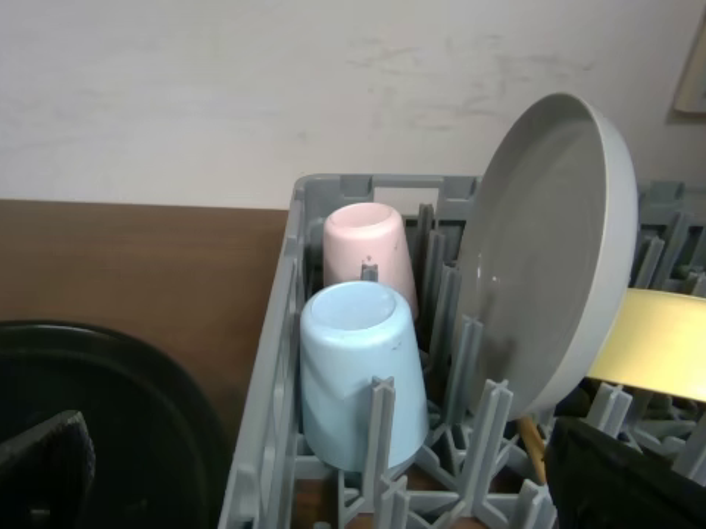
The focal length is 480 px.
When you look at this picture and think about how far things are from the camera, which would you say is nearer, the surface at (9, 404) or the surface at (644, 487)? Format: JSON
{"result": "surface at (644, 487)"}
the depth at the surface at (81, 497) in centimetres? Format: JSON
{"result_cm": 8.9}
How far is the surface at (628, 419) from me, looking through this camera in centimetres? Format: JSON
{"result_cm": 30.4}
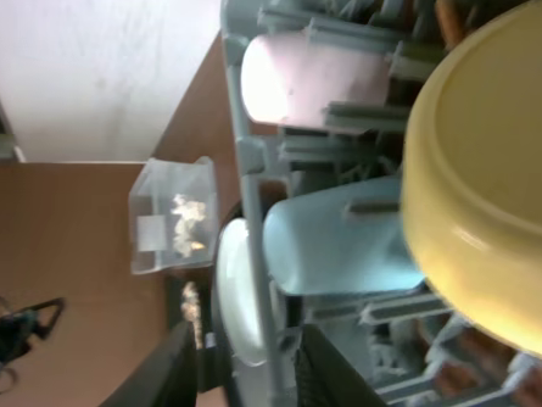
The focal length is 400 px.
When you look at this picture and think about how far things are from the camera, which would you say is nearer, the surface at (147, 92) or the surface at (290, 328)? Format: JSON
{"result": "surface at (290, 328)"}
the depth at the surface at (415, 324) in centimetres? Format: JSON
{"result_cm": 28.8}
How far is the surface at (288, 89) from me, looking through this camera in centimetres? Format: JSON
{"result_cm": 25.1}
